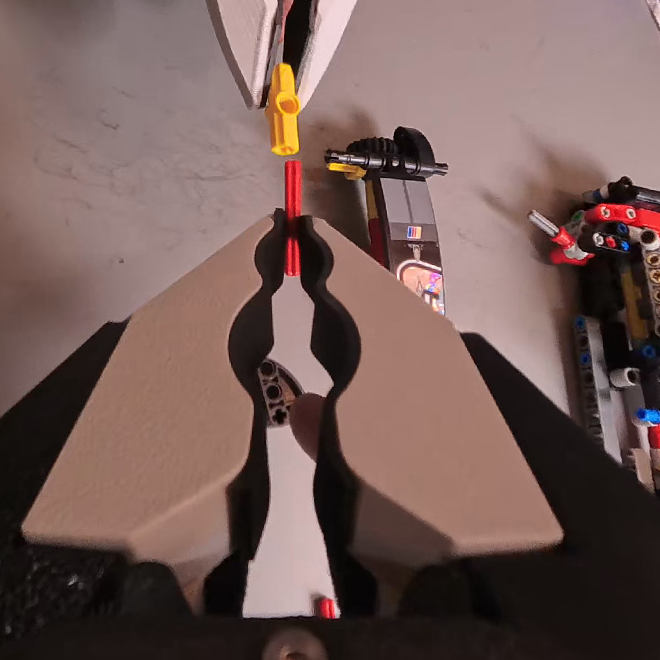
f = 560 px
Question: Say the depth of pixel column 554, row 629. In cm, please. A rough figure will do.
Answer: Roughly 6 cm.

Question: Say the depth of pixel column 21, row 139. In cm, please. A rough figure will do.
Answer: Roughly 18 cm.

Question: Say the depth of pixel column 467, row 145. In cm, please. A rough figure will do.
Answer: Roughly 26 cm.

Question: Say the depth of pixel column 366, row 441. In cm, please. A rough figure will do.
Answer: Roughly 8 cm.

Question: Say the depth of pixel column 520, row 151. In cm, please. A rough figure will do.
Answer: Roughly 28 cm.

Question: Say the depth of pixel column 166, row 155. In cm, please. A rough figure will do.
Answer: Roughly 20 cm.

